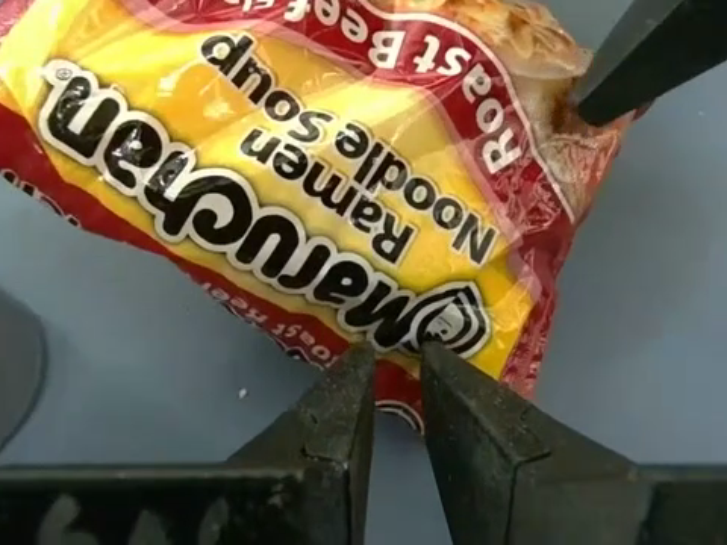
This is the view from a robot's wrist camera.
### On which side, left or right, of the fingers is the red Maruchan packet?
[1] left [2] right
1

### Seen from my wrist camera, is the red Maruchan packet above or below my line, and how far?
[1] 5 centimeters up [2] 5 centimeters down
1

